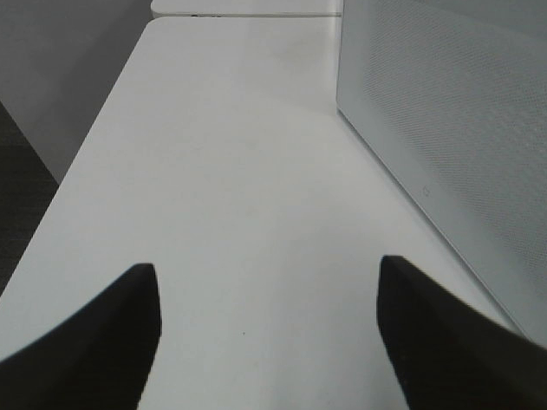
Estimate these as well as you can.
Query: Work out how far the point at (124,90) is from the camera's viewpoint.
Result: 56.7 centimeters
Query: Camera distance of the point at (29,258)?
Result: 41.1 centimeters
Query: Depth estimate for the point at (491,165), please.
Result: 28.6 centimeters
